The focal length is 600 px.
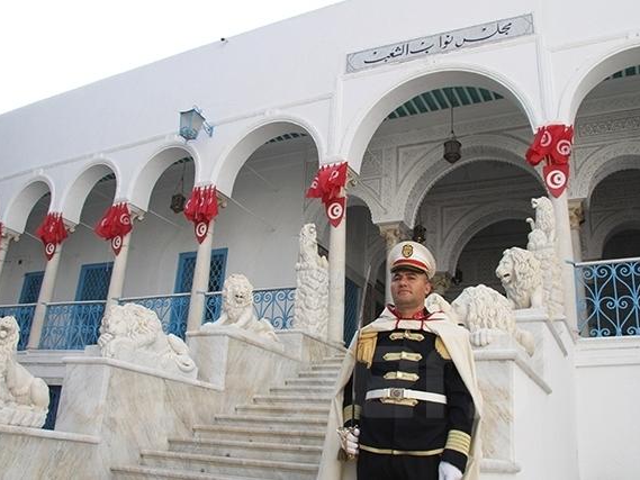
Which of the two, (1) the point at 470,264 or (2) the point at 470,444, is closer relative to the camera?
(2) the point at 470,444

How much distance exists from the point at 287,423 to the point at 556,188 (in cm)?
374

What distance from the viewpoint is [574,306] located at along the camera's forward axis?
6054 millimetres

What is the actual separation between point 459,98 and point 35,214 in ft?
33.1

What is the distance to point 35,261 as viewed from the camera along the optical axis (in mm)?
13671

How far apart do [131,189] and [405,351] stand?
8.46 metres

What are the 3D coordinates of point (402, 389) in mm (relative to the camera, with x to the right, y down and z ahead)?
(295, 537, 2150)

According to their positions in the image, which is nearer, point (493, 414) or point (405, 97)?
point (493, 414)

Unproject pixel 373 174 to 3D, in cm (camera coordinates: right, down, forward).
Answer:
(85, -103, 944)

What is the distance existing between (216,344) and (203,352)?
0.17m

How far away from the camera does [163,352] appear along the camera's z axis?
5020 mm

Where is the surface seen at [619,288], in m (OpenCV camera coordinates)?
(5.12, 0.83, 10.15)

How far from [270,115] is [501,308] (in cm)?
582

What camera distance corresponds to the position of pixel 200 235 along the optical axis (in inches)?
349

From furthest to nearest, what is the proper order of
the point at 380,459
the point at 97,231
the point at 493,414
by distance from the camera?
the point at 97,231 > the point at 493,414 > the point at 380,459

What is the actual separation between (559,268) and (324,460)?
4167mm

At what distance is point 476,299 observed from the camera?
388cm

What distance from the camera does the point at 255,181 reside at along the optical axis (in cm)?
1102

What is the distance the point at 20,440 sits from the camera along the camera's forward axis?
3878 millimetres

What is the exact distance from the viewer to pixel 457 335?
89.2 inches

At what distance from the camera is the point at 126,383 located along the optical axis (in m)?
4.41

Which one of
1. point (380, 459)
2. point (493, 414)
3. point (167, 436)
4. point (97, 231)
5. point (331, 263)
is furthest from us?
point (97, 231)
